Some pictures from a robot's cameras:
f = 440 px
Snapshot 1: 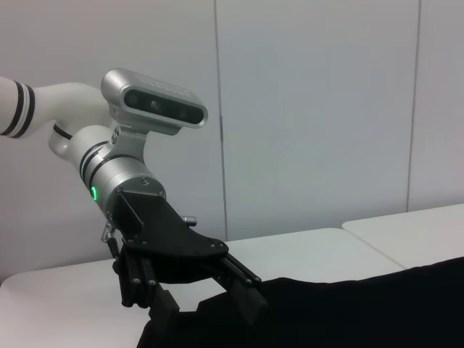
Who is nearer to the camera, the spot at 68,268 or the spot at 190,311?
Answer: The spot at 190,311.
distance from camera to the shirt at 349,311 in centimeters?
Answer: 54.6 centimetres.
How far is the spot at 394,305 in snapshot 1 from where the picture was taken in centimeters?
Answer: 55.6 centimetres.
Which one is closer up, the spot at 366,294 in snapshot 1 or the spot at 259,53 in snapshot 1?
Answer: The spot at 366,294 in snapshot 1.
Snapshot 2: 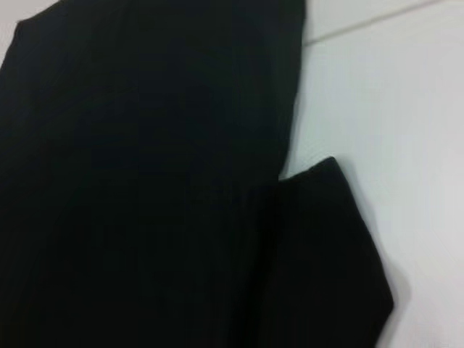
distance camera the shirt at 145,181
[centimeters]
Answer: 37.6 centimetres.
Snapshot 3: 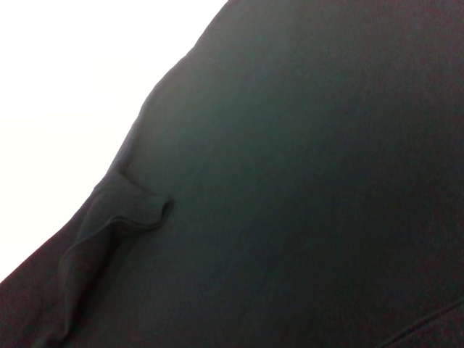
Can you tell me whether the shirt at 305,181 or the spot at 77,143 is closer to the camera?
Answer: The shirt at 305,181.
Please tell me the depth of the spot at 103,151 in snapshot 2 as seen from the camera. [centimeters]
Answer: 43.2 centimetres.
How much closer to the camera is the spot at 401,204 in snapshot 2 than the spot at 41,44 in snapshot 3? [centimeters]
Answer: 40.7 centimetres.
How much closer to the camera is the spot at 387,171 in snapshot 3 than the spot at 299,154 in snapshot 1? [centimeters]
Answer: 55.2 centimetres.
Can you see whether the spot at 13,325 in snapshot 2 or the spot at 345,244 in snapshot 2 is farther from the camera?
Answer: The spot at 13,325 in snapshot 2.
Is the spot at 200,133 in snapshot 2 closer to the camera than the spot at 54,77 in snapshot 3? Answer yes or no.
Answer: Yes.
